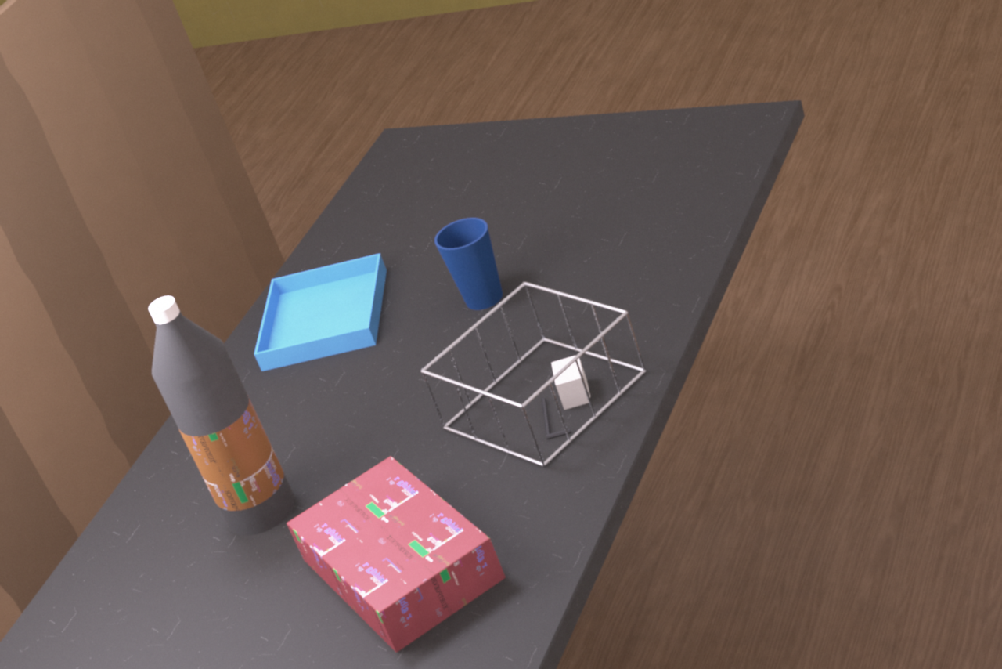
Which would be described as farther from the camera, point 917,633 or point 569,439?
point 917,633

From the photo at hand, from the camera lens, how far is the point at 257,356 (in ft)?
8.033

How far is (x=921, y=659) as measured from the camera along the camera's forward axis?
8.827 ft

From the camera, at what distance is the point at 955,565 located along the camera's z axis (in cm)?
282.4

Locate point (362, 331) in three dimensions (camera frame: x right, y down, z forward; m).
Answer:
(-0.184, -0.004, 2.421)

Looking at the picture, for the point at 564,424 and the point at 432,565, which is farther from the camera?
the point at 564,424

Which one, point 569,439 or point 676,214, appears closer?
point 569,439

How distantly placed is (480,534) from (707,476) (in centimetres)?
126.8

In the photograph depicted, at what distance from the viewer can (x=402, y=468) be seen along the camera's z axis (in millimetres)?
2091

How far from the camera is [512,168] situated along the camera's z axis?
2.714 m

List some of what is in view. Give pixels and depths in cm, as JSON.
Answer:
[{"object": "bottle", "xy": [218, 423], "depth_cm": 208.3}, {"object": "block", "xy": [571, 384], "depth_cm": 217.5}]

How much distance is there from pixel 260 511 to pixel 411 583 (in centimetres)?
30.4

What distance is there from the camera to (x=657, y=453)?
3.258m

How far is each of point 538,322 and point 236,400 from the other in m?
0.420

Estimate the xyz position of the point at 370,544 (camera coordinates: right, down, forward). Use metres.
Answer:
(-0.142, 0.229, 1.997)

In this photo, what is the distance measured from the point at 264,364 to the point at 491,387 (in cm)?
35.8

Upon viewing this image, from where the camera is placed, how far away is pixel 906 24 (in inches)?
167.90

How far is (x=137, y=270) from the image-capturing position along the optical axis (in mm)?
2868
